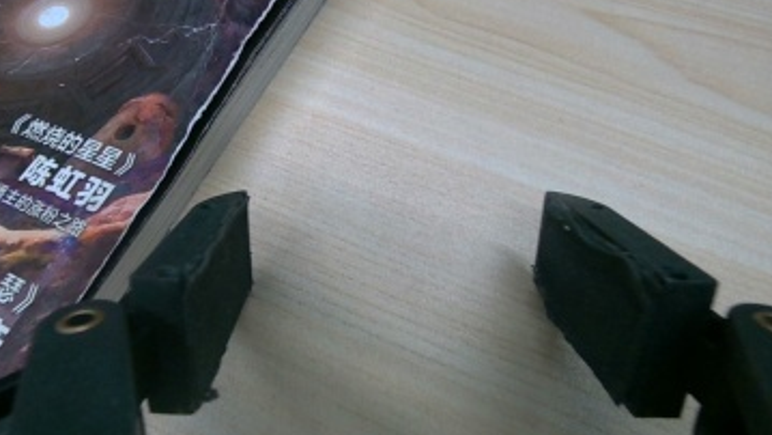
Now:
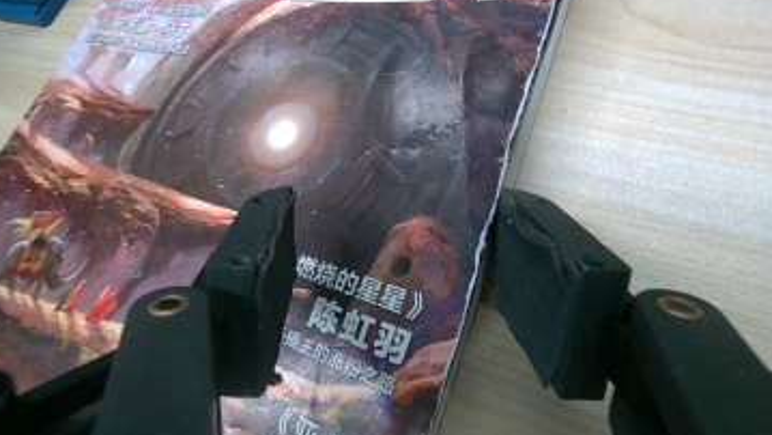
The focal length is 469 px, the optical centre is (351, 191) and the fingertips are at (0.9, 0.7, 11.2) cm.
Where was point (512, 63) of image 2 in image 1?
out of view
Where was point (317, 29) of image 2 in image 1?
out of view
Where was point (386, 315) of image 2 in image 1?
[96, 171]
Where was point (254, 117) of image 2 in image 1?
out of view
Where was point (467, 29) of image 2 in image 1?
out of view
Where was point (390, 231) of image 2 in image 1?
[125, 104]
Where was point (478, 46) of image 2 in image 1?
out of view
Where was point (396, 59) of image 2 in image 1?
out of view
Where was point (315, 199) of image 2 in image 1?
[65, 73]
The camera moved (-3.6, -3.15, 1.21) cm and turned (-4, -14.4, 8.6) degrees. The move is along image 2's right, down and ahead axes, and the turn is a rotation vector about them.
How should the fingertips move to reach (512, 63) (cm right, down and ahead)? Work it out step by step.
Same point in image 1: out of view, so can't triangulate
Depth ≈ 10.3 cm
Right of the camera = (x - centre x) × depth / focal length = (512 - 351) × 10.3 / 469 = 3.5 cm
Down from the camera = (y - centre y) × depth / focal length = (63 - 191) × 10.3 / 469 = -2.8 cm
From the fingertips = (right, down, depth) - fingertips = (3.5, -2.8, 10.3) - (0.9, 0.7, 11.2) = (2.6, -3.5, -0.9) cm
Would the fingertips close on that exact spot? no
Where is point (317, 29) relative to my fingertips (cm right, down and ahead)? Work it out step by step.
Same point in image 1: out of view, so can't triangulate
Depth ≈ 14.8 cm
Right of the camera = (x - centre x) × depth / focal length = (317 - 351) × 14.8 / 469 = -1.1 cm
Down from the camera = (y - centre y) × depth / focal length = (29 - 191) × 14.8 / 469 = -5.1 cm
From the fingertips = (right, down, depth) - fingertips = (-1.1, -5.1, 14.8) - (0.9, 0.7, 11.2) = (-2.0, -5.8, 3.6) cm
Would the fingertips close on that exact spot? no
